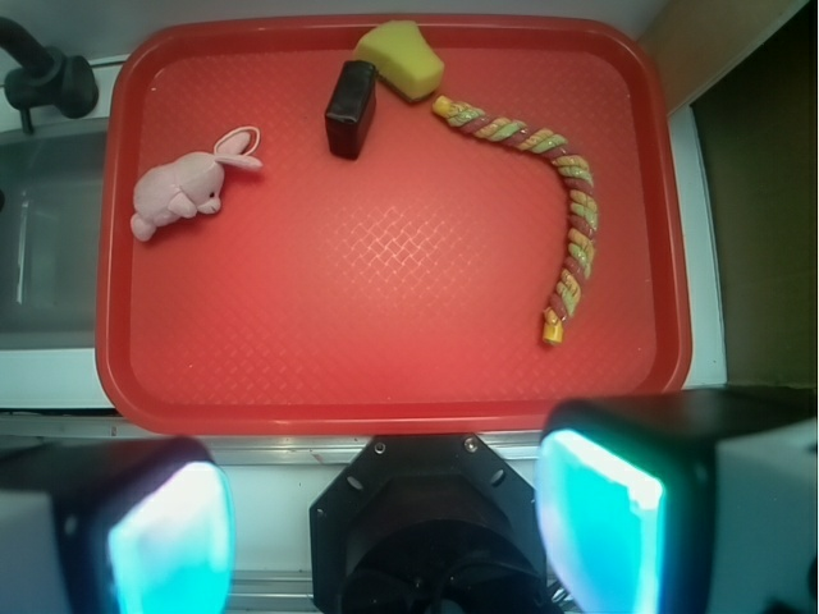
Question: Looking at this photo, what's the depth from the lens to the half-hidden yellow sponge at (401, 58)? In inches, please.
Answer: 10.9 inches or so.

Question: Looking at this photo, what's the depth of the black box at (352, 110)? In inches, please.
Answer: 10.2 inches or so.

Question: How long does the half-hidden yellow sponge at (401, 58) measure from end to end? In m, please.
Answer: It's about 0.059 meters long.

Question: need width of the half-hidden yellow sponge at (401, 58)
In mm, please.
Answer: I'd put it at 39 millimeters.

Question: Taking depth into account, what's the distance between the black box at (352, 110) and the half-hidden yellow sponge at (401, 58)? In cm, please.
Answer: Roughly 5.7 centimeters.

